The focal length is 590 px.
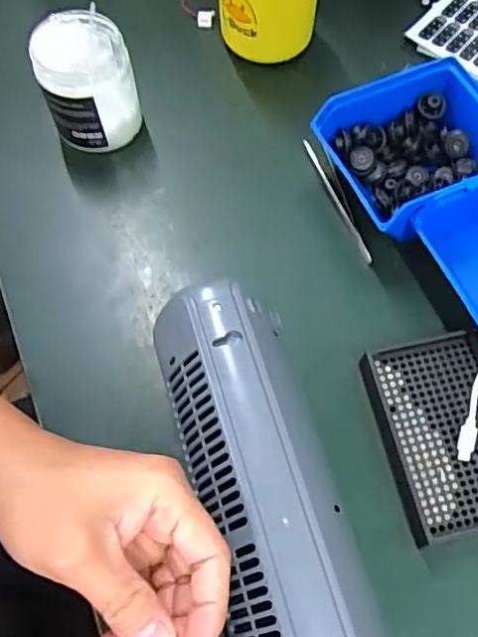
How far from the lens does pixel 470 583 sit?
0.365m

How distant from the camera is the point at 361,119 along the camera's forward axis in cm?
49.5

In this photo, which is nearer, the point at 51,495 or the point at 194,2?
the point at 51,495

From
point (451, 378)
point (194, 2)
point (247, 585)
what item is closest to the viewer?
point (247, 585)

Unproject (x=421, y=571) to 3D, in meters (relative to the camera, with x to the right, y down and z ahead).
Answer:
(0.118, 0.164, 0.368)

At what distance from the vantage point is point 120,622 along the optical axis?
26.9 centimetres

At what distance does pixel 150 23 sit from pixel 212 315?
1.366 ft

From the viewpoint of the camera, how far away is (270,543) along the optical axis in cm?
30.3

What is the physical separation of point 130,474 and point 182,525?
0.035 metres

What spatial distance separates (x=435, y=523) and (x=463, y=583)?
0.138 feet

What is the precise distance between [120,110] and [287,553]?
1.256 ft

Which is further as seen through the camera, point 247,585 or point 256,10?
point 256,10

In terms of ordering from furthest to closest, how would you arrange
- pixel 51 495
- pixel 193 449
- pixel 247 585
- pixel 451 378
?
pixel 451 378 > pixel 193 449 > pixel 247 585 > pixel 51 495

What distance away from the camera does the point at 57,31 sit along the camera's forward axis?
1.632ft

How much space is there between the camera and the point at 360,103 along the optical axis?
0.481m

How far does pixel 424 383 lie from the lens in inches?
16.29

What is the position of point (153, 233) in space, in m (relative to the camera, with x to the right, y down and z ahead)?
(-0.074, -0.074, 0.523)

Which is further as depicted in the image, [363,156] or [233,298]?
[363,156]

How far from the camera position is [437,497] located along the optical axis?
0.378 metres

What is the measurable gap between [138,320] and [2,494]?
20.1 cm

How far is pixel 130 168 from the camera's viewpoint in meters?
0.542

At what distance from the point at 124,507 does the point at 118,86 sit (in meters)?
0.351

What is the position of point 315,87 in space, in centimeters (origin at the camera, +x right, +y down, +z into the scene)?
(7.3, -21.9, 56.7)
